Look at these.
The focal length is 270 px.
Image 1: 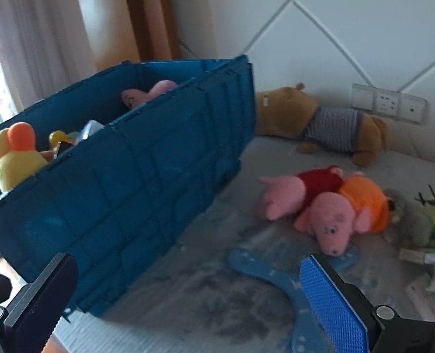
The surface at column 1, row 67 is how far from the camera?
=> 102.6 centimeters
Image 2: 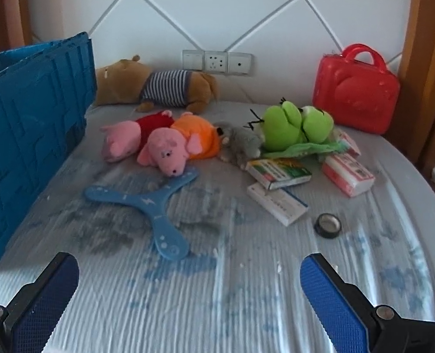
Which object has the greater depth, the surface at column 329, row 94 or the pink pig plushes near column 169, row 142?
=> the surface at column 329, row 94
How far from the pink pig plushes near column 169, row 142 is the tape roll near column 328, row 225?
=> 37.7 centimeters
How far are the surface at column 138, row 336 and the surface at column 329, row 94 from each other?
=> 85.4 centimeters
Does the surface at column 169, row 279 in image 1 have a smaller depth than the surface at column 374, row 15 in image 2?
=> yes
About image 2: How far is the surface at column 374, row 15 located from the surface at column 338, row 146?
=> 60.4 centimeters
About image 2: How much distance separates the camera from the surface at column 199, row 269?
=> 42.5 centimeters
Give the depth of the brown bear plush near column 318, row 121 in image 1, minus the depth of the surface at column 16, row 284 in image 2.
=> 37.0 centimeters
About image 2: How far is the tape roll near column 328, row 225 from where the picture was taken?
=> 50.2 centimeters
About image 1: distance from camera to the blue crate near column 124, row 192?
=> 32.5 centimeters
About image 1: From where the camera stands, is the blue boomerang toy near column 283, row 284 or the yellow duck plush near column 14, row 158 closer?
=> the yellow duck plush
